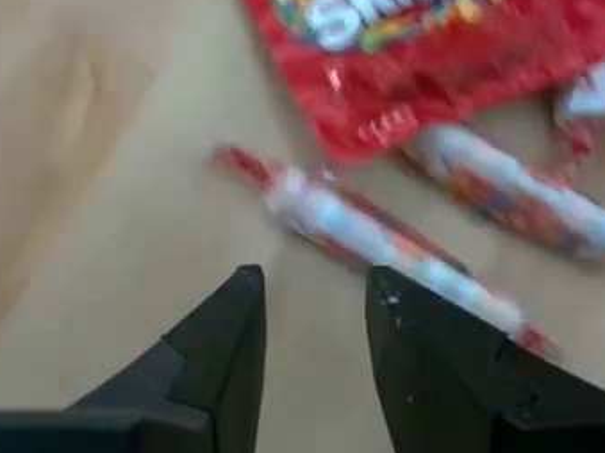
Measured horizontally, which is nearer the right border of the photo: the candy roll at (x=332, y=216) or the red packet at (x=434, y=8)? the red packet
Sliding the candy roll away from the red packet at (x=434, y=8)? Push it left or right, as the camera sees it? left
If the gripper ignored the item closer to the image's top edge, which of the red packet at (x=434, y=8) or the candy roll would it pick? the candy roll
